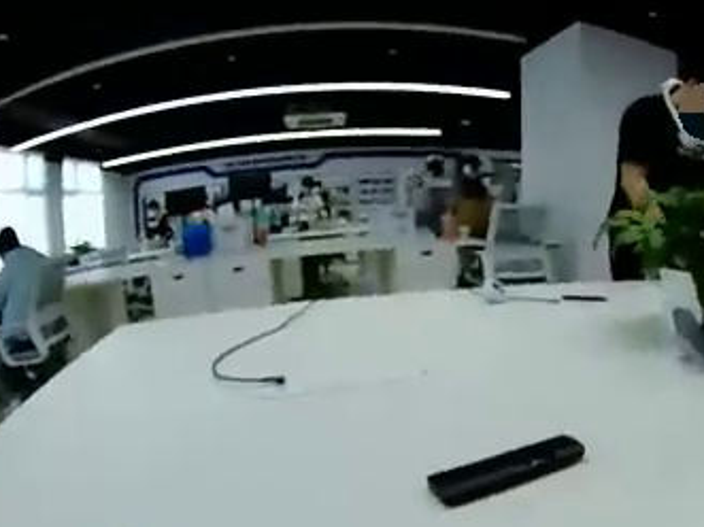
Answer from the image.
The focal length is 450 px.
Q: By how much does the camera's distance to the spot at column 166, row 115 exceed its distance to the spot at column 277, row 287? Use m.
A: 1.86 m
Q: How far away does the spot at column 113, row 300 sit from the point where this was shot? Use m.
A: 3.17 m
Q: Depth of the spot at column 492, row 258 from the viewer? Use m.
A: 2.82 m
Q: From the camera, how far is the spot at column 407, row 513? Use m.
A: 0.31 m
Q: For this image, determine the depth of the spot at column 343, row 494. Use m.
A: 0.35 m
Q: Find the distance between the spot at column 492, row 258 and the spot at column 166, row 115. Use m.
A: 4.19 m
